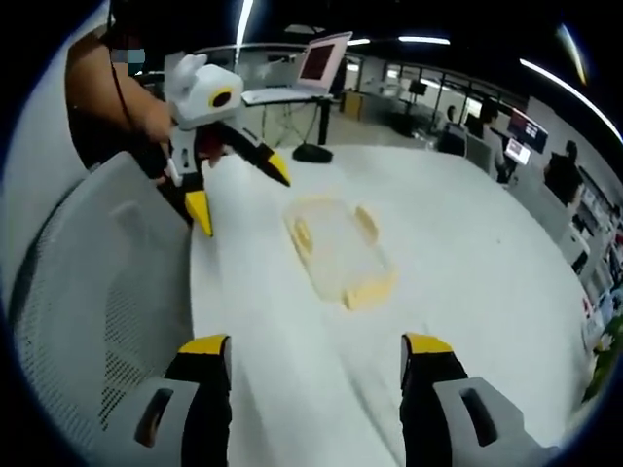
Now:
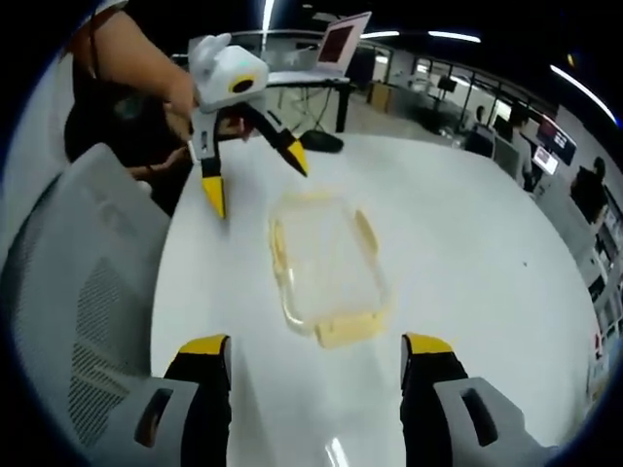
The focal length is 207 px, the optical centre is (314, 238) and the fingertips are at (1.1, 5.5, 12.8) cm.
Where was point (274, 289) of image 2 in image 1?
[300, 274]
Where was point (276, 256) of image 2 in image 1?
[302, 245]
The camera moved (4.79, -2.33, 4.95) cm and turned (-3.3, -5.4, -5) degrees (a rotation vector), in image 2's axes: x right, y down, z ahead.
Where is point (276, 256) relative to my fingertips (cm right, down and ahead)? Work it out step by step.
Same point in image 1: (302, 245)
Lens distortion: small
Without the rotation = (302, 245) rotated by (3.3, 5.4, 5) degrees = (321, 233)
Disparity in x = 321 − 276 = 45 px
Pixels from centre = 321 − 314 = 7 px
Depth = (focal length × move right − pixels from centre × move ahead) / disparity = (207 × 4.79 − 7 × 4.95) / 45 = (991.53 − 34.65) / 45 = 956.88 / 45 = 21.3 cm
Right of the camera = (x − centre x) × depth / focal length = (276 − 314) × 21.3 / 207 = -3.9 cm
Down from the camera = (y − centre y) × depth / focal length = (256 − 238) × 21.3 / 207 = 1.9 cm
From the fingertips = (right, down, depth) − fingertips = (-3.9, 1.9, 21.3) − (1.1, 5.5, 12.8) = (-5.0, -3.6, 8.5) cm
Between the fingers? no
